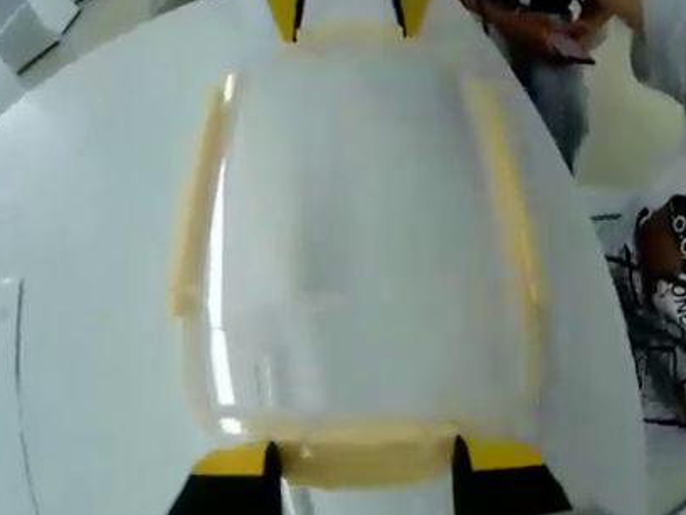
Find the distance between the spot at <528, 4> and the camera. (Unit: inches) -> It's roughly 25.1 inches from the lens.
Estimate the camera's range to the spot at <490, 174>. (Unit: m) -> It's 0.259 metres away.
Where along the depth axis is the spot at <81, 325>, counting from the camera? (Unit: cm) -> About 25.2 centimetres.
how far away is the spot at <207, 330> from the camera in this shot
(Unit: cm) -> 23.8 centimetres from the camera.
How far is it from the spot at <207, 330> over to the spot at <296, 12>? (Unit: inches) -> I get 8.6 inches.
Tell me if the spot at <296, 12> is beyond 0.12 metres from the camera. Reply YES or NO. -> YES
